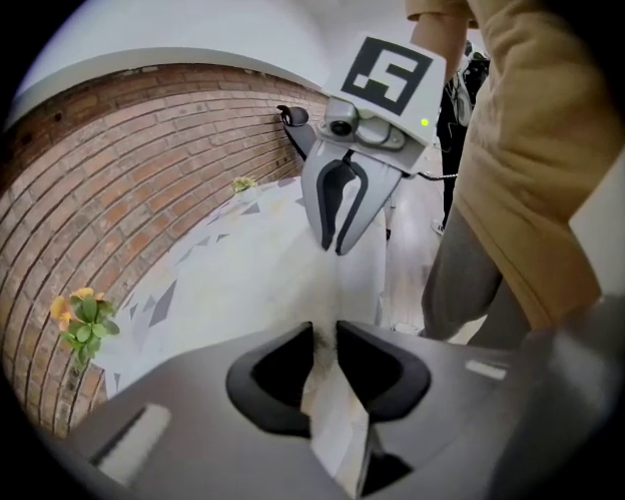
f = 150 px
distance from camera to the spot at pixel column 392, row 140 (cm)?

Approx. 9.5 cm.

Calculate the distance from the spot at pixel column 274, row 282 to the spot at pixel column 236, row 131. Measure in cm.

Approx. 86.2 cm.

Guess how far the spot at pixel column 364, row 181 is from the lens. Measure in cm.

Approx. 12.5 cm.

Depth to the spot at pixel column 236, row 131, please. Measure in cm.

Approx. 61.6 cm.

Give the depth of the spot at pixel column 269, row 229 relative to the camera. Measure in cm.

Approx. 27.2 cm.

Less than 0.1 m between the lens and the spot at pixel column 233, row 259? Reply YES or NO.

NO.

